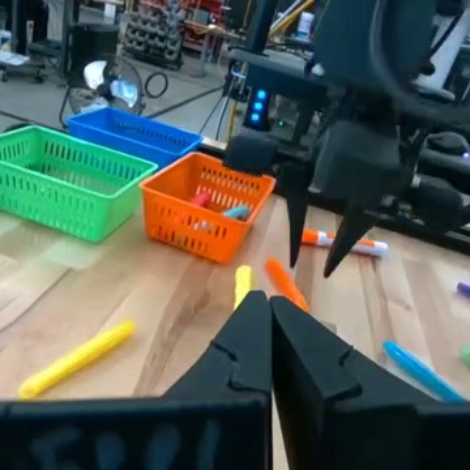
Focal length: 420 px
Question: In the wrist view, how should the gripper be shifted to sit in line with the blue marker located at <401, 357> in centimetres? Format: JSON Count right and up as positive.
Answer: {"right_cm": 12.7, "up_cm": -15.6}

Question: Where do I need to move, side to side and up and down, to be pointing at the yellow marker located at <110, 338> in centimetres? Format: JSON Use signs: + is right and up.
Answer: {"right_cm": -9.5, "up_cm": -10.6}

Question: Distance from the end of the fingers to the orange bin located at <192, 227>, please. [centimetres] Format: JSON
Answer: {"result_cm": 29.7}

